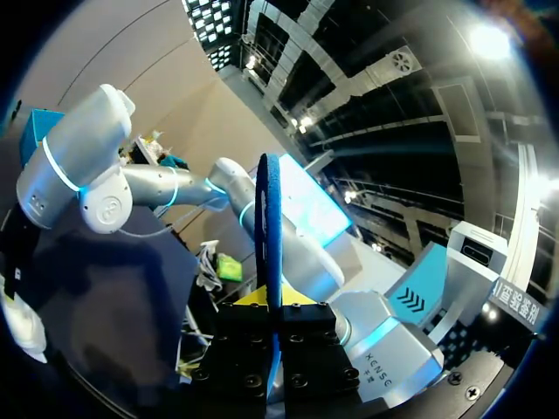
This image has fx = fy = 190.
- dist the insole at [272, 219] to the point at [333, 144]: 6.53 m
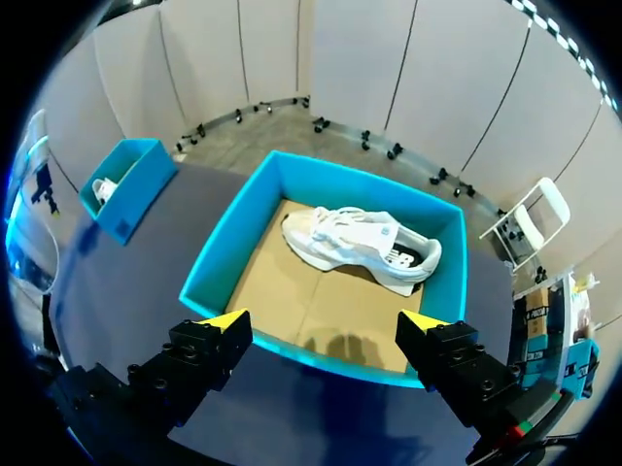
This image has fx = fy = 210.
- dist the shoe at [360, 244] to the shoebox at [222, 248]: 0.21 m
